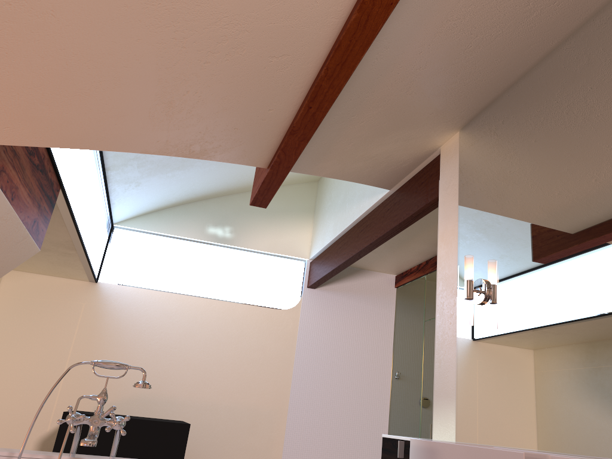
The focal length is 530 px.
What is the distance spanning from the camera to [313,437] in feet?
17.1

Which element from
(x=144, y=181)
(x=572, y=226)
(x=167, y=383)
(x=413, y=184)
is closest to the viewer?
(x=572, y=226)

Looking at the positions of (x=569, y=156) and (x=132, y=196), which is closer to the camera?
(x=569, y=156)

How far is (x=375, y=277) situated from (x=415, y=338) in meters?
0.93

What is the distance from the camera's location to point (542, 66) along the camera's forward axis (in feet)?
7.86

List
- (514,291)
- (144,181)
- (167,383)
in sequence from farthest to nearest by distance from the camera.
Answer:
(167,383) → (144,181) → (514,291)

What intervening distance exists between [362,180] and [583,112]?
5.17ft

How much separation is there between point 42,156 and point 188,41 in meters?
1.19

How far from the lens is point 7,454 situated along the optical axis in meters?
1.98

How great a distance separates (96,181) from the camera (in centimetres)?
408

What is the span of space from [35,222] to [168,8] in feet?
4.97

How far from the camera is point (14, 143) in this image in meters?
1.69

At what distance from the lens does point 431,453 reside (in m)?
1.77

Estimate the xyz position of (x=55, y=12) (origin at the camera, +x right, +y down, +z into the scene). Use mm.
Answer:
(-592, -562, 1252)

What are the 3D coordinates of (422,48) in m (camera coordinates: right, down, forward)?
(0.45, -0.77, 2.02)

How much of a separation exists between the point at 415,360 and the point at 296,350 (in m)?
1.19

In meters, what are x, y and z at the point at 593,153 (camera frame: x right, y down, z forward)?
(1.06, -0.36, 1.95)

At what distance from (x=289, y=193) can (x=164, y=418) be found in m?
2.68

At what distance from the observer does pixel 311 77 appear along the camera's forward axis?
198cm

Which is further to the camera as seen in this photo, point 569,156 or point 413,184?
point 413,184

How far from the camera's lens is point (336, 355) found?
18.0 ft

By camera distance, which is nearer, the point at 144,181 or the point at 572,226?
the point at 572,226

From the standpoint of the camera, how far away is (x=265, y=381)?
17.1 ft
